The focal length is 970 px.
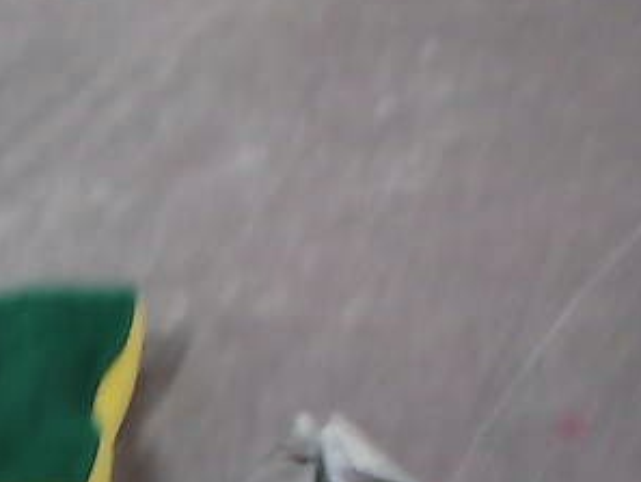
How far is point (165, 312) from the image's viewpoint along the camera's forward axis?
1.269ft

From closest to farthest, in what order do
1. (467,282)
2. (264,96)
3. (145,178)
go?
(467,282), (145,178), (264,96)

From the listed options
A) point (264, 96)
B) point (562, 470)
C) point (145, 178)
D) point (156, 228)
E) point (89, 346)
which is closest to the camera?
point (562, 470)

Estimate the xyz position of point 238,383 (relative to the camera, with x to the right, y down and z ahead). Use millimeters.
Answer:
(-29, 51, 344)

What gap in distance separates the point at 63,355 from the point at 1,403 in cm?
2.6

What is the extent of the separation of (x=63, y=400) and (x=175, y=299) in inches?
3.97

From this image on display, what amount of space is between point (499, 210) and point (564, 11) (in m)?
0.25

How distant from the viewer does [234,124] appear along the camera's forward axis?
535 mm

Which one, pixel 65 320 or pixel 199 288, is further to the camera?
pixel 199 288

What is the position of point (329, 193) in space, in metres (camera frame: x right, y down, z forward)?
(0.004, -0.022, 0.454)

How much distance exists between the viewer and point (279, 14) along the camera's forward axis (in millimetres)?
691

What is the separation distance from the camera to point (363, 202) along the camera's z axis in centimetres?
44.4

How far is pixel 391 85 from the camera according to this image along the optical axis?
553mm

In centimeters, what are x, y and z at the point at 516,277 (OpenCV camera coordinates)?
(7.7, 1.4, 37.8)

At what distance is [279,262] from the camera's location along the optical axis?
40.8 cm

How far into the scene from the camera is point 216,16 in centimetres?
70.2

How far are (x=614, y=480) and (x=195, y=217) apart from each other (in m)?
0.23

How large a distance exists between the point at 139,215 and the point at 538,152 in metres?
0.19

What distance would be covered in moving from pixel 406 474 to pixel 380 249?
130 millimetres

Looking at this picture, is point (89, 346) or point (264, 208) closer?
point (89, 346)

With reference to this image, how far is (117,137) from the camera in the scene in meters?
0.54

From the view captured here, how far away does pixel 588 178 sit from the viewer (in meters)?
0.44

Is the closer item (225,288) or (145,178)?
(225,288)
